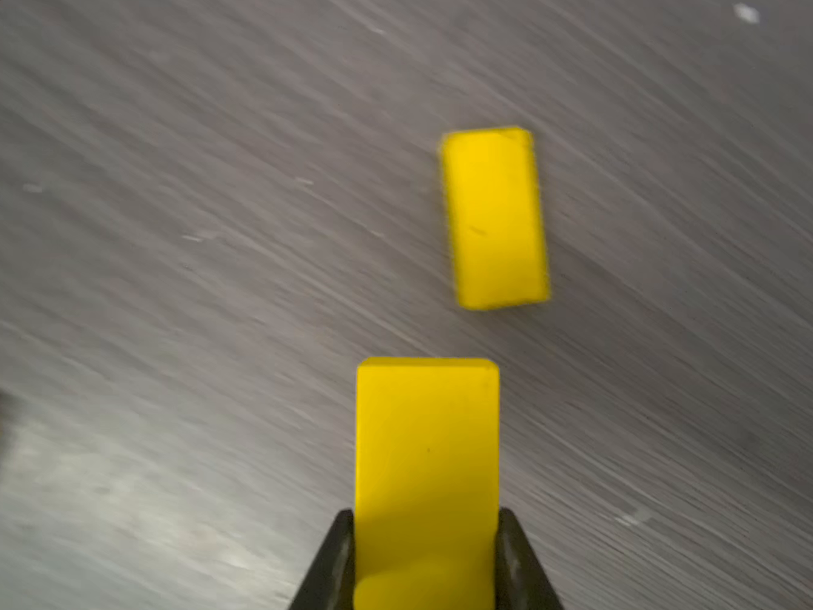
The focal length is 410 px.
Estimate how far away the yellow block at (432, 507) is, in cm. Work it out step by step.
Actual size ≈ 2.8 cm
Edges: (355, 507), (498, 508)
Size in pixels = √((498 - 355)² + (508 - 507)²) = 143 px
Distance from the camera = focal length · actual size / size in pixels = 410 · 2.8 / 143 = 8.0 cm
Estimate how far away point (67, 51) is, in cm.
14.8
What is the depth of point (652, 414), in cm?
16.8
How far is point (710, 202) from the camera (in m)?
0.174
